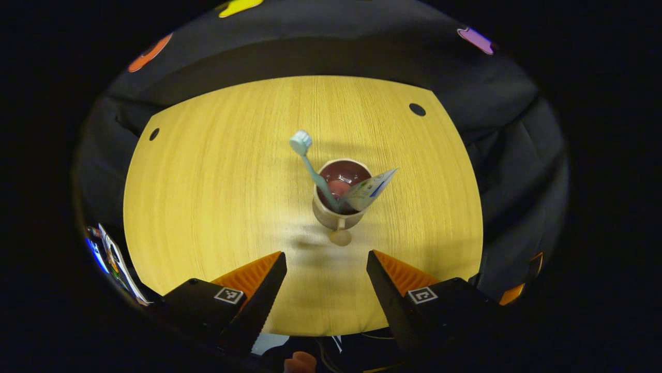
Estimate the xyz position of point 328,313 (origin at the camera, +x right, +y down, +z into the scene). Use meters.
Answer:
(-0.003, 0.265, 0.232)

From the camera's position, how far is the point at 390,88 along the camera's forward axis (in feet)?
1.19

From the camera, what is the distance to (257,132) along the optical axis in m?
0.31

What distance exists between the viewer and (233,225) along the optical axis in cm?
26.3

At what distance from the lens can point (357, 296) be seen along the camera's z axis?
0.24 m

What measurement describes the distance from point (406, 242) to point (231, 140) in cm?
42.6

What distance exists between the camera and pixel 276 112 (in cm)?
32.0

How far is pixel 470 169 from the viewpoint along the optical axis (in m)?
0.32

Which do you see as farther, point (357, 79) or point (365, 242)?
point (357, 79)

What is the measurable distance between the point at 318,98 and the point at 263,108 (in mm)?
132

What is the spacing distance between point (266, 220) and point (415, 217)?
0.28 meters

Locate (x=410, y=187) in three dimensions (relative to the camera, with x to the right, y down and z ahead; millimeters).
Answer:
(159, -5, 296)

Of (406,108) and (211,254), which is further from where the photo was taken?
(406,108)

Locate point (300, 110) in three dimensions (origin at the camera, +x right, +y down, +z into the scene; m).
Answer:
(-0.065, -0.199, 0.323)

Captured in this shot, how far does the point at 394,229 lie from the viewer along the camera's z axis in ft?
0.91

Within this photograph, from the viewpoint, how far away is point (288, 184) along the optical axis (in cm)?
28.6

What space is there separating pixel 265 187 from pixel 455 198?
1.320 feet

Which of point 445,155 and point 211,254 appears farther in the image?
point 445,155

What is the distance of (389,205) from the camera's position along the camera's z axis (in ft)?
0.94

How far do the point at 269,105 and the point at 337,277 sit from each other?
0.44 metres

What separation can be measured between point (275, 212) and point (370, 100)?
0.36 metres
